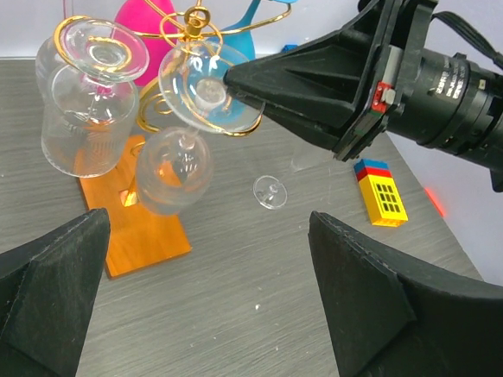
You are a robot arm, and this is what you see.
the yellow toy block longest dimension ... 10.5 centimetres
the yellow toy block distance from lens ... 71.6 centimetres
